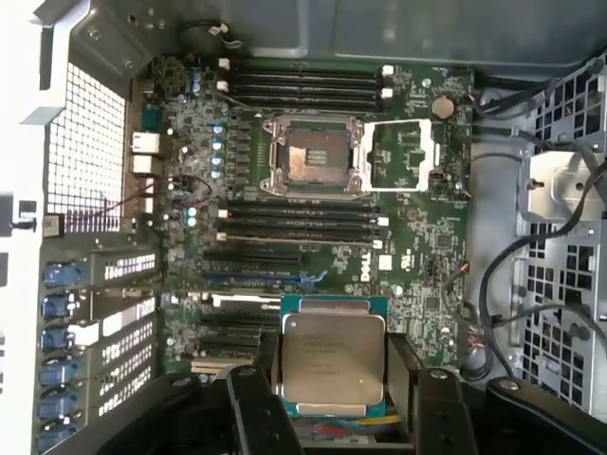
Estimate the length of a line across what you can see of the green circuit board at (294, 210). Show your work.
Physical size ≈ 27.8 cm
Edges: (169, 213), (466, 207)
Size in the image = √((466 - 169)² + (213 - 207)²) = 297 px
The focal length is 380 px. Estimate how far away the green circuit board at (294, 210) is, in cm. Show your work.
Distance = focal length × physical size / size in the image = 380 × 27.8 / 297 = 35.6 cm
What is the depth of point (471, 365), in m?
0.35
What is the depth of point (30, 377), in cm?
20.3
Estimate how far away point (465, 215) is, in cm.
35.1
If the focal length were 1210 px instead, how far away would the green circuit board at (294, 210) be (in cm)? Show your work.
Distance = focal length × physical size / size in the image = 1210 × 27.8 / 297 = 113.3 cm
